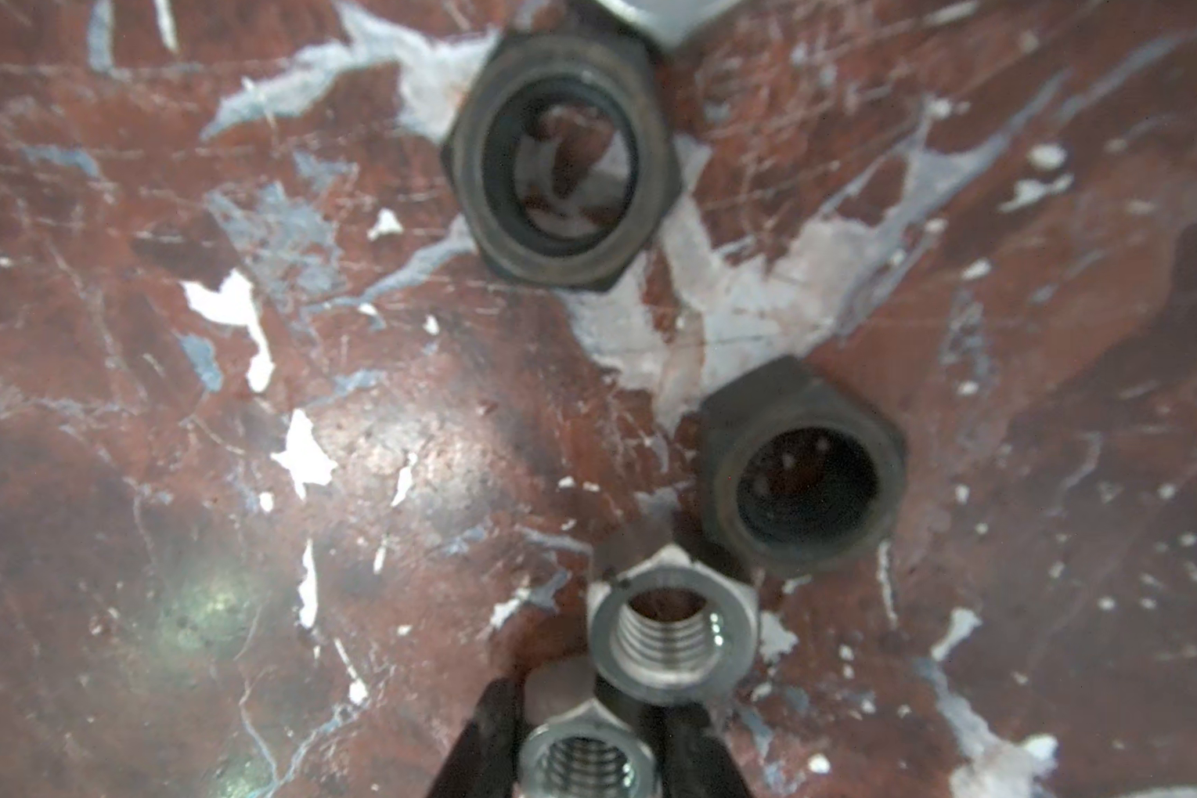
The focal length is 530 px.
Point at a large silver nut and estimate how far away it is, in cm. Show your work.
Pixel: (675, 655)
Opposite edges: (672, 526), (672, 705)
Size in pixels = 705 - 526 = 179 px
True size ~ 2.7 cm
Distance from the camera = focal length * true size / size in pixels = 530 * 2.7 / 179 = 8.0 cm
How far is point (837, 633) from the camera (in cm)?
8.7
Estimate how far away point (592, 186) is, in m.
0.067
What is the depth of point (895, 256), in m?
0.067
